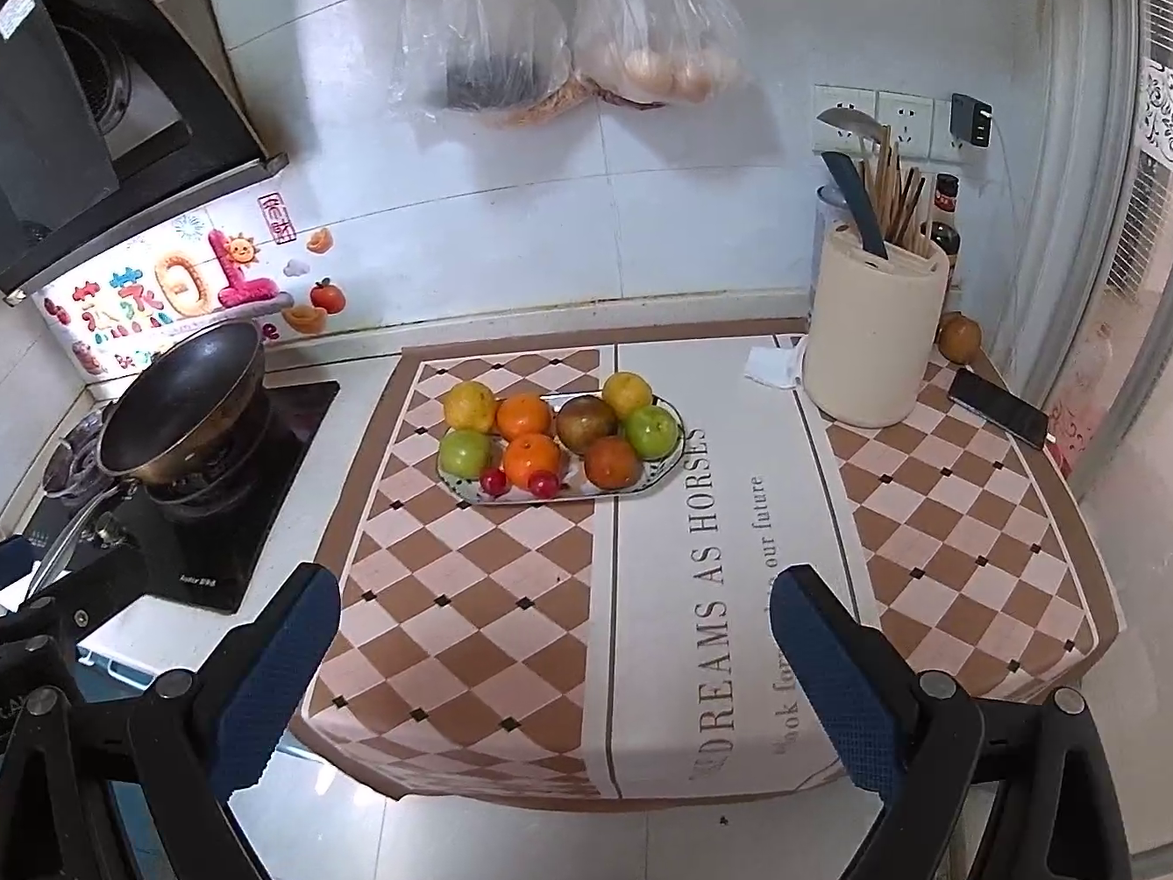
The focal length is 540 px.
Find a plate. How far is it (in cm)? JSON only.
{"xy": [573, 479], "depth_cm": 58.5}
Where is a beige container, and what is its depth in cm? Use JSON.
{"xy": [870, 340], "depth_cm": 49.7}
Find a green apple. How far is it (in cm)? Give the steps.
Position in the image: (651, 427)
Edge pixels: (636, 410), (669, 452)
Size in pixels = √((669 - 636)² + (452 - 410)²) = 53 px
Actual size ≈ 5.5 cm
Distance = focal length · actual size / size in pixels = 540 · 5.5 / 53 = 56.0 cm
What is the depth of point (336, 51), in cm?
51.6
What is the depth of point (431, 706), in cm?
42.5
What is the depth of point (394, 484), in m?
0.633
